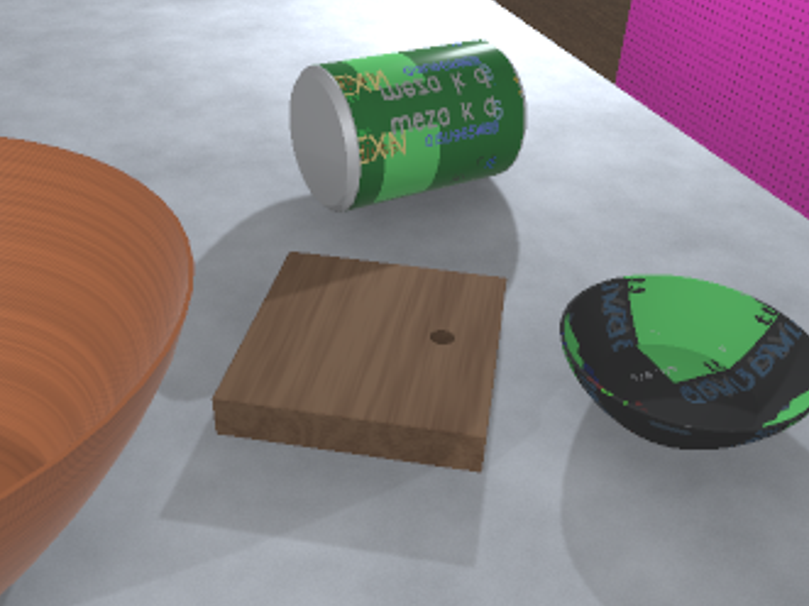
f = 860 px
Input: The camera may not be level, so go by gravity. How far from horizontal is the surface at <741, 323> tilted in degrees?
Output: 57
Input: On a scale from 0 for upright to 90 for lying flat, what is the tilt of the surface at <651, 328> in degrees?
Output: 42
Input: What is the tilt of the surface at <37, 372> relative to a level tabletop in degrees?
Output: 54
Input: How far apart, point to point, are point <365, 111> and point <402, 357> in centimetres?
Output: 14.5
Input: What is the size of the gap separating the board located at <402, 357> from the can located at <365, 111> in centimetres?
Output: 5.3
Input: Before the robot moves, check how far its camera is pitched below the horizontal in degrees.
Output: 34
